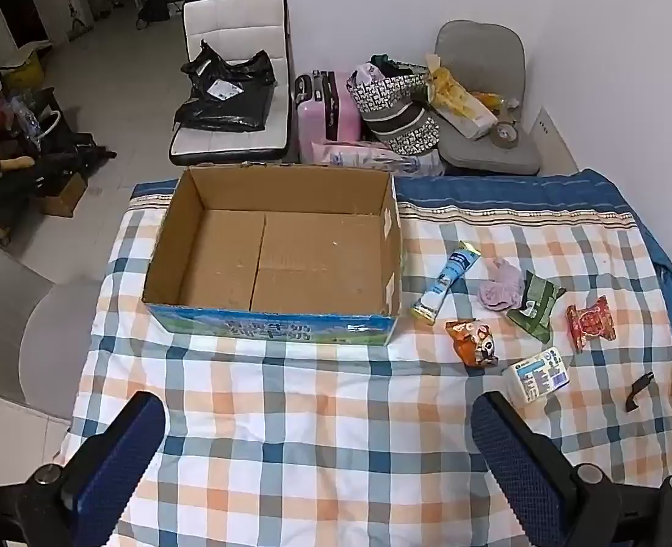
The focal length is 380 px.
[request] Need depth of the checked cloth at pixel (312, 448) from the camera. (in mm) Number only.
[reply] 451
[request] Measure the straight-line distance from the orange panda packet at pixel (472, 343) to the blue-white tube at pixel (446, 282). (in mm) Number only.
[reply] 112
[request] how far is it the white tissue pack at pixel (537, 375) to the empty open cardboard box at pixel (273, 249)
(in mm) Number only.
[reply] 456
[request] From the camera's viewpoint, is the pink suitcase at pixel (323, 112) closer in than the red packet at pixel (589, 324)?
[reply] no
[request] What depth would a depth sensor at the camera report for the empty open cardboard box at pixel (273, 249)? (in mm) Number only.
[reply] 607
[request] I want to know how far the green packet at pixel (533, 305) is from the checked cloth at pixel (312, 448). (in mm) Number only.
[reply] 412
